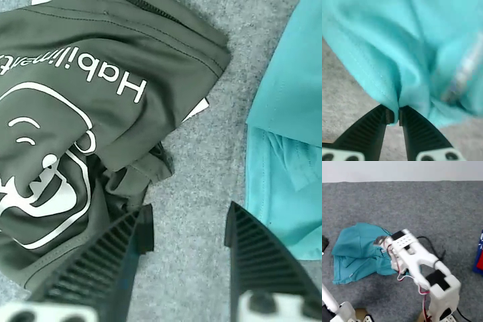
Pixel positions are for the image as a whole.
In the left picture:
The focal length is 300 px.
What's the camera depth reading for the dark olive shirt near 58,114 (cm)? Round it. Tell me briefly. Close to 21 centimeters.
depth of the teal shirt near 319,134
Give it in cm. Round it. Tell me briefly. The depth is 23 centimeters.
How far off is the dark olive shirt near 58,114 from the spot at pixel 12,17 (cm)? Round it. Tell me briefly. Just about 10 centimeters.
